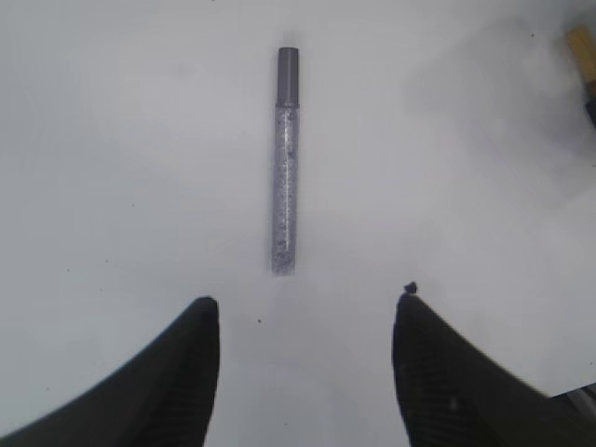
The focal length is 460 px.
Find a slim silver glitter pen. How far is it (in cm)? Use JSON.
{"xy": [285, 159], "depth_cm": 25.9}
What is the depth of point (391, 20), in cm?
26.8
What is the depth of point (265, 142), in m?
0.267
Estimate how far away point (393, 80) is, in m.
0.272
